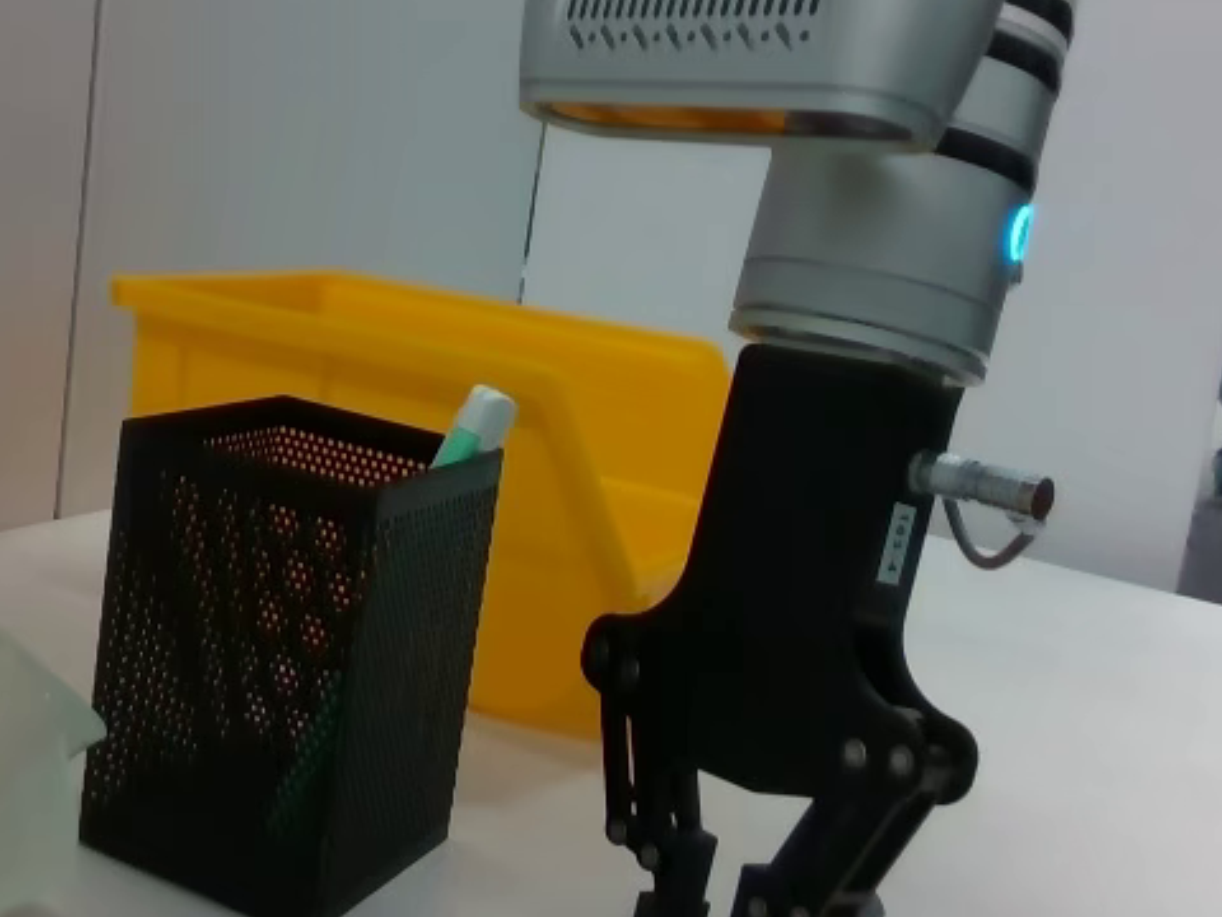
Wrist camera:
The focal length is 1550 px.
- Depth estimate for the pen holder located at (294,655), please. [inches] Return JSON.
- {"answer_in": 14.1}
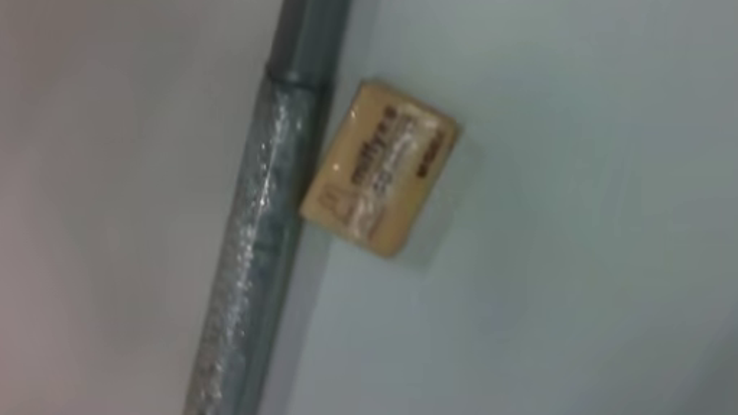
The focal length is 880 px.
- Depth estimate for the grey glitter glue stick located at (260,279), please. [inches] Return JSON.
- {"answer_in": 7.4}
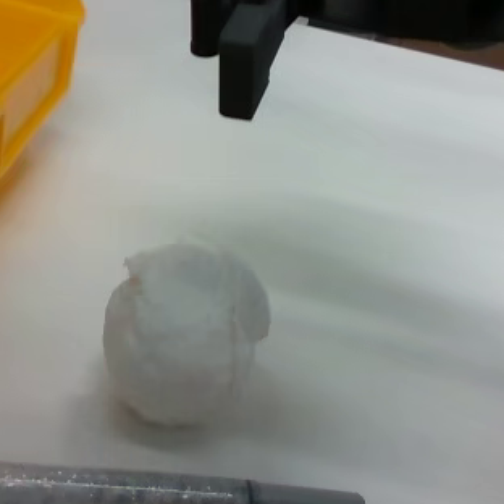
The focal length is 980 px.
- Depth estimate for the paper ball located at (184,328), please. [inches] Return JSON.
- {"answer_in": 10.8}
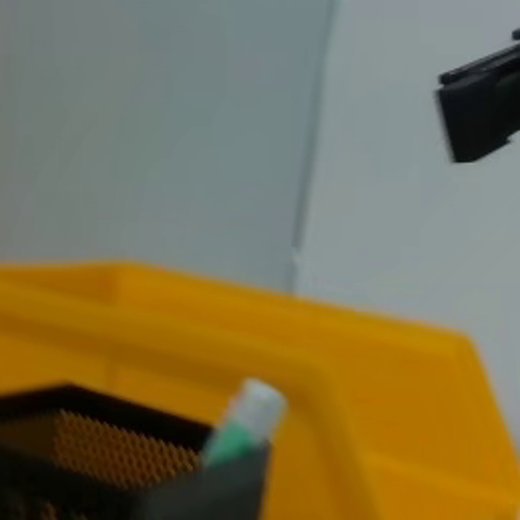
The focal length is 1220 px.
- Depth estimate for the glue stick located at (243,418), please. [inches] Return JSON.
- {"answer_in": 12.7}
